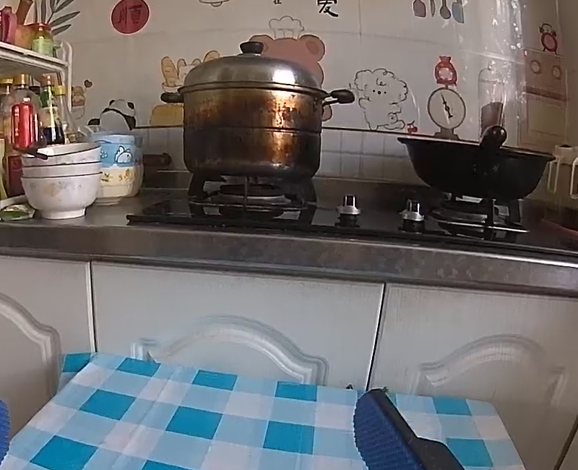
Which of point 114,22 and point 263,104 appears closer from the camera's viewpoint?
point 263,104

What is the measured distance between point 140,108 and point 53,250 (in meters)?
0.605

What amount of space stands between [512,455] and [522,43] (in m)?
1.002

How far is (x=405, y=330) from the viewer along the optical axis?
59.2 cm

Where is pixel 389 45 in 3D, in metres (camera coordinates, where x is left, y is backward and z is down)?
(-0.266, -1.017, -0.465)

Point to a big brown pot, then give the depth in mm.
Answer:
(251, 121), 699 mm

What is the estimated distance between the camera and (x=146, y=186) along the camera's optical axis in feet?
3.361

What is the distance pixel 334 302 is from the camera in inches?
23.12

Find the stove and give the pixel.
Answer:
(319, 212)

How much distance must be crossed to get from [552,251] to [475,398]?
24.6 cm

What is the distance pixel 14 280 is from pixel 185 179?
536 millimetres

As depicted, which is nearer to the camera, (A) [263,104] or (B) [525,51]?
(A) [263,104]

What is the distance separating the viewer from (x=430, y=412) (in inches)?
21.70

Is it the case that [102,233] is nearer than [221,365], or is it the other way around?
[102,233]

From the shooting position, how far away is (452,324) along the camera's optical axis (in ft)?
1.925

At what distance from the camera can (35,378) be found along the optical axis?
0.627m

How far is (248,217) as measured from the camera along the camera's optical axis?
2.339ft

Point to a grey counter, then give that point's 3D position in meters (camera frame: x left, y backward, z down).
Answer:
(255, 247), at (0.042, -0.550, 0.016)

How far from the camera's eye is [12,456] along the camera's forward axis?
351mm

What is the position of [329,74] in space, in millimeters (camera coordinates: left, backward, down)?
(-111, -1036, -387)

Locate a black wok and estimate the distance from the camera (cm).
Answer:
(472, 165), 70.2 cm
